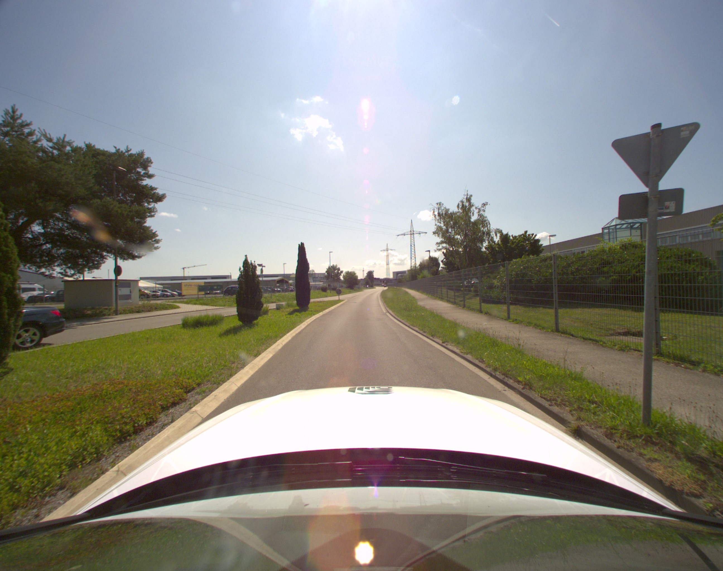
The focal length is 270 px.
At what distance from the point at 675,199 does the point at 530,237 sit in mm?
41998

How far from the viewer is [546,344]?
6025 mm

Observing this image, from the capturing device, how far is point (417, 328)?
907 cm

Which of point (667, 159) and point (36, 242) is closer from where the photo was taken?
point (667, 159)

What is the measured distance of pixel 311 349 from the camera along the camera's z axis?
667 cm

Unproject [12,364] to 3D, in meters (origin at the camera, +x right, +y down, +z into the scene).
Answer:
(-4.91, 1.10, 3.75)

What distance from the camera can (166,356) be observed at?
19.6 feet

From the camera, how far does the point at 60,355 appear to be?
19.8 feet

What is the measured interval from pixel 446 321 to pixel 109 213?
1696 cm

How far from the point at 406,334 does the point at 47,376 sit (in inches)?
300

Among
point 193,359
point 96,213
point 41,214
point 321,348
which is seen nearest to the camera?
point 193,359

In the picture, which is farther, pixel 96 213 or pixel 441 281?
pixel 441 281

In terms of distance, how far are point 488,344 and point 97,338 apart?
1199 cm

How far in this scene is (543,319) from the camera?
9103mm

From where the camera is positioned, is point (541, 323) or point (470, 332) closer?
point (470, 332)

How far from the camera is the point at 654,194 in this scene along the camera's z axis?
2.43 meters

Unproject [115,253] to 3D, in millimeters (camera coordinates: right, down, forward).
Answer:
(-15435, -1838, 16637)

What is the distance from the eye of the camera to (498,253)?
3946 cm

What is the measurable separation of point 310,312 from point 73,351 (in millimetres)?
9607

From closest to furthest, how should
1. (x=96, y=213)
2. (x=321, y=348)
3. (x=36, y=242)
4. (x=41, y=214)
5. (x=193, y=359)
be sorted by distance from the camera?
(x=193, y=359) → (x=321, y=348) → (x=41, y=214) → (x=96, y=213) → (x=36, y=242)

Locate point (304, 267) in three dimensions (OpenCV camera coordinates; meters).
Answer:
(-3.93, -1.00, 17.17)

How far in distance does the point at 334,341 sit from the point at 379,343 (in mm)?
1308

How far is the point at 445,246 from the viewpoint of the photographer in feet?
88.2
